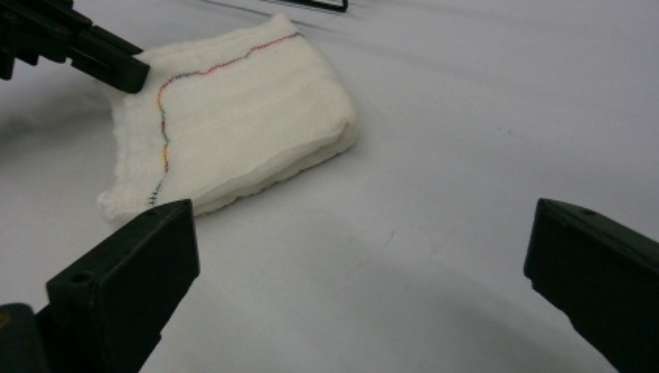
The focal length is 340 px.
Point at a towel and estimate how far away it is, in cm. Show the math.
Pixel: (241, 117)
Opposite edges: (116, 148), (343, 86)
Apparent size = √((343 - 116)² + (148 - 86)²) = 235 px
Physical size ≈ 13.7 cm
Depth = focal length × physical size / apparent size = 340 × 13.7 / 235 = 19.8 cm
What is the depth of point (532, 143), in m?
0.16
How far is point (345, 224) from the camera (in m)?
0.15
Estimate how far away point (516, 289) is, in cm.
12.2
